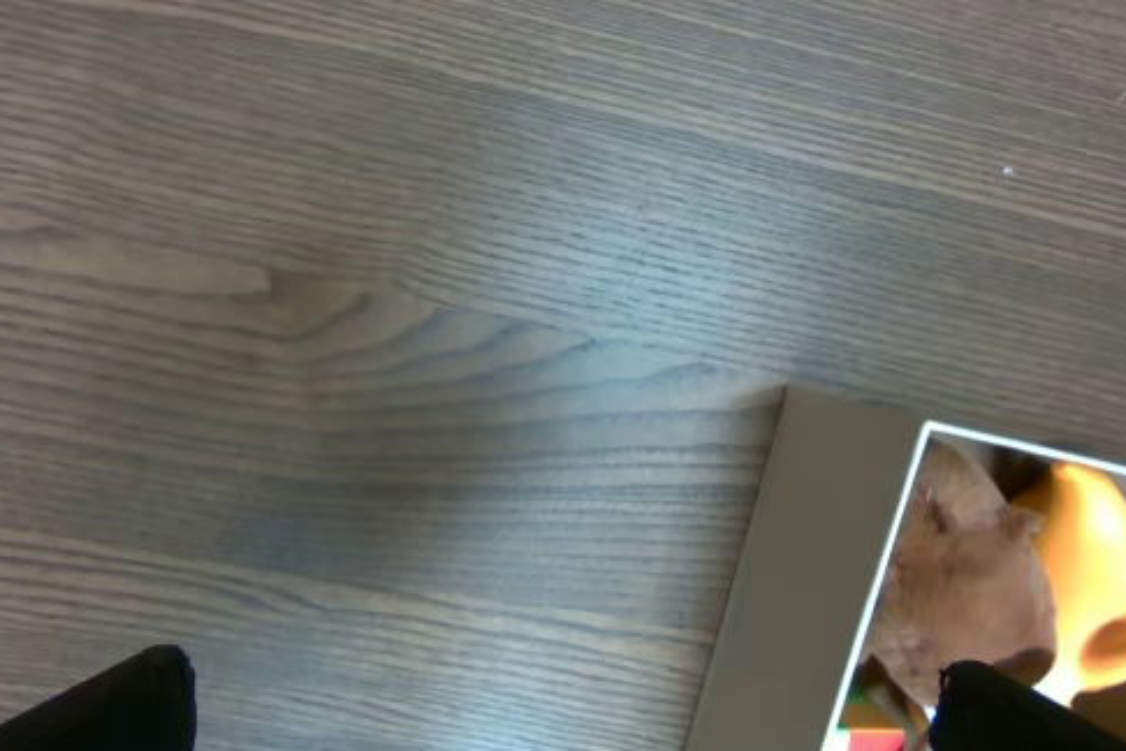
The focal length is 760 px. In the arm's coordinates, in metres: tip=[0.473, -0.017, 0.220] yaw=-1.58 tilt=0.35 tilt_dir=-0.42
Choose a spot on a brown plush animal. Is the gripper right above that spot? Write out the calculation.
Brown plush animal: pixel (967, 610)
Where the gripper would land: (491, 429)
Gap right in the image ≈ 0.146 m
Gap up in the image ≈ -0.044 m
Image right, in the arm's axes = (cos(yaw), sin(yaw)) = (cos(-1.58), sin(-1.58)) = (-0.009, -1.000)
Image up, in the arm's axes = (-sin(yaw), cos(yaw)) = (1.000, -0.009)
Move = gap right × image right + gap up × image up = 0.146 × (-0.009, -1.000) + (-0.044) × (1.000, -0.009) = (-0.045, -0.146) m
Goal = tip + move = (0.473, -0.017) + (-0.045, -0.146) = (0.428, -0.163) m
Length of the move = √((-0.045)² + (-0.146)²) = 0.153 m
Lined up (within 0.02 m)? 0.153 ≥ 0.02, so no
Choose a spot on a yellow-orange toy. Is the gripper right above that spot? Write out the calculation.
Yellow-orange toy: pixel (1115, 552)
Where the gripper would land: (491, 429)
Gap right in the image ≈ 0.239 m
Gap up in the image ≈ -0.041 m
Image right, in the arm's axes = (cos(yaw), sin(yaw)) = (cos(-1.58), sin(-1.58)) = (-0.009, -1.000)
Image up, in the arm's axes = (-sin(yaw), cos(yaw)) = (1.000, -0.009)
Move = gap right × image right + gap up × image up = 0.239 × (-0.009, -1.000) + (-0.041) × (1.000, -0.009) = (-0.043, -0.239) m
Goal = tip + move = (0.473, -0.017) + (-0.043, -0.239) = (0.430, -0.256) m
Length of the move = √((-0.043)² + (-0.239)²) = 0.243 m
Lined up (within 0.02 m)? 0.243 ≥ 0.02, so no
